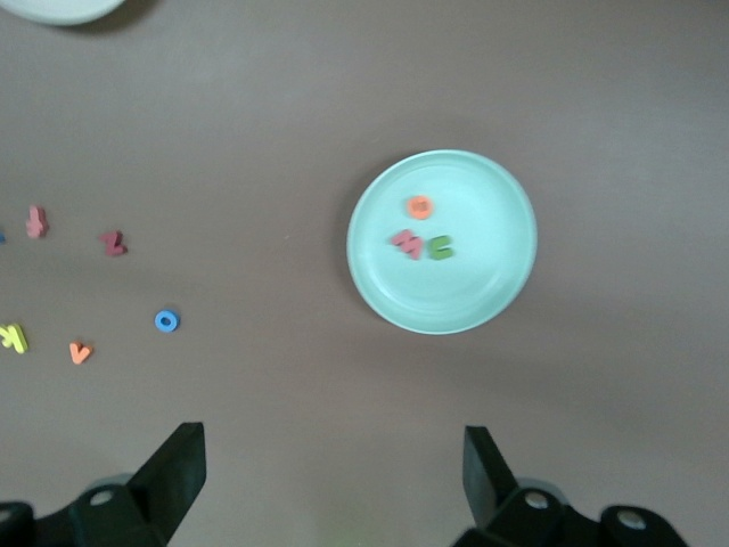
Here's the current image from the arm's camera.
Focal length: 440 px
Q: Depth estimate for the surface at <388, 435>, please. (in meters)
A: 0.556 meters
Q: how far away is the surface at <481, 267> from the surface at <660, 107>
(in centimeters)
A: 24.8 centimeters
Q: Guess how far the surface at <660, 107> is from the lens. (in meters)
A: 0.458 meters
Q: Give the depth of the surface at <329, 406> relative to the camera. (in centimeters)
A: 54.4 centimeters
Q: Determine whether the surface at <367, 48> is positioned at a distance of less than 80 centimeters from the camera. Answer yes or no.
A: yes
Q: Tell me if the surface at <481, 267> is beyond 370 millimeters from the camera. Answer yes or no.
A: yes
